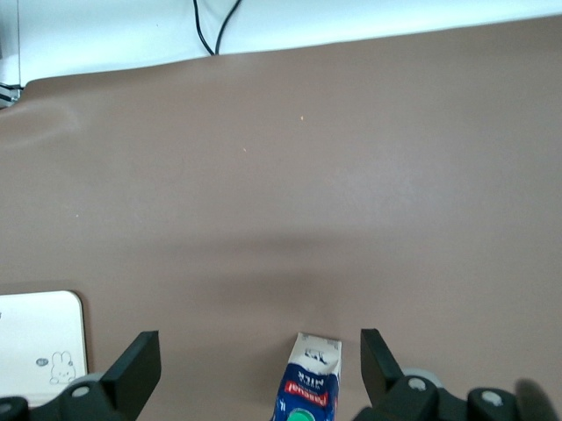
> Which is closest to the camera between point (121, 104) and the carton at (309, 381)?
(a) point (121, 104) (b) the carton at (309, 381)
b
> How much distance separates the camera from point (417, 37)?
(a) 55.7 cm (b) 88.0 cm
a
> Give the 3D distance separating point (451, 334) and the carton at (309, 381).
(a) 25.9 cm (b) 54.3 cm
a
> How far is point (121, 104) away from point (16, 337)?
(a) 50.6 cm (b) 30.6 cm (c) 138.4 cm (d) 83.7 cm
a
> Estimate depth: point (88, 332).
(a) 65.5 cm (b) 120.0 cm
a
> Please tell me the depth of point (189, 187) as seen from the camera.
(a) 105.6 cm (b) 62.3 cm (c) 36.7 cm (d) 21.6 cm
b
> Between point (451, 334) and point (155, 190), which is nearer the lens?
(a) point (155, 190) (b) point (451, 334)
b
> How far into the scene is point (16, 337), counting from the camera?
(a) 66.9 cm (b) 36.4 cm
a
